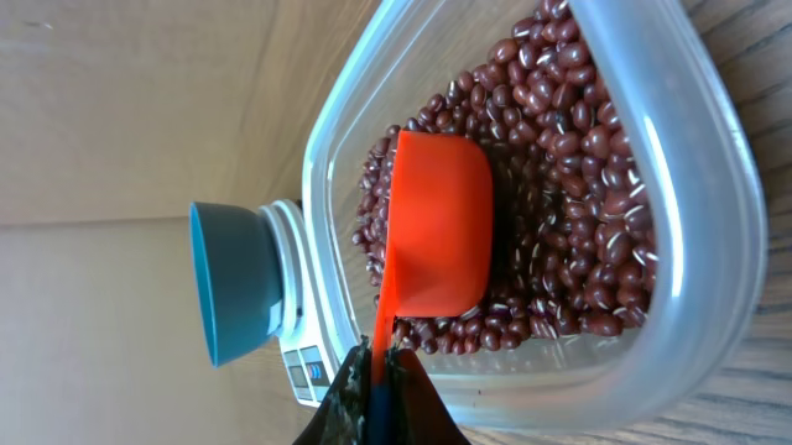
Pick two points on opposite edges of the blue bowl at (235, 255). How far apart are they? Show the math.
Physical size ≈ 13.9 cm
Edge pixels: (226, 205), (250, 351)
Size in pixels = sqrt((250 - 226)^2 + (351 - 205)^2) = 148 px
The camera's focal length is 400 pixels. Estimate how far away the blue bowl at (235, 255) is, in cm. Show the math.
Depth = focal length * physical size / size in pixels = 400 * 13.9 / 148 = 37.6 cm
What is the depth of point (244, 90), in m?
0.598
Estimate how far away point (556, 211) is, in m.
0.122
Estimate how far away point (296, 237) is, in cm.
38.1
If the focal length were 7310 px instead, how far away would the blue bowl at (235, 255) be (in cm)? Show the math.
Depth = focal length * physical size / size in pixels = 7310 * 13.9 / 148 = 686.5 cm
